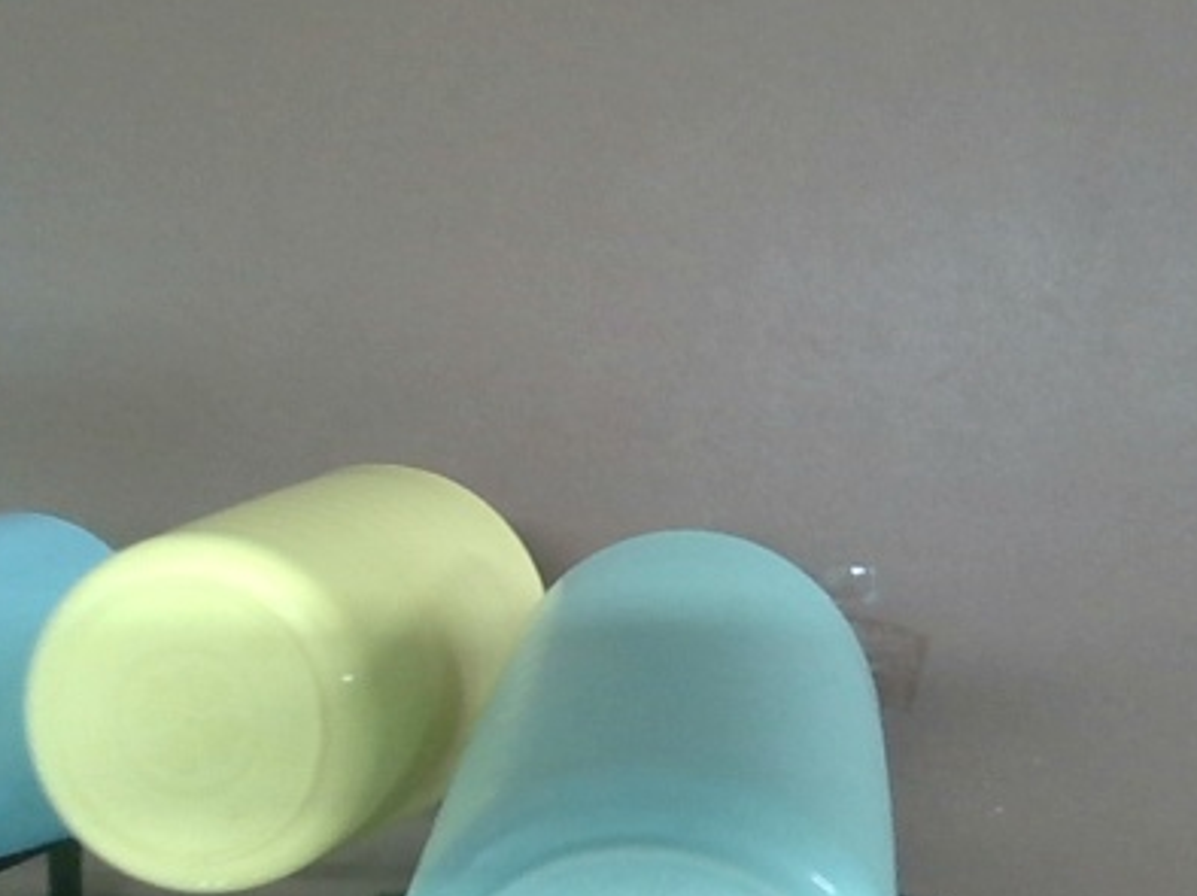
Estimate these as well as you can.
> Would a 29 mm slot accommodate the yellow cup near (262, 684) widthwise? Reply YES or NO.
NO
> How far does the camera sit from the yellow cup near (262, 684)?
17.3 cm
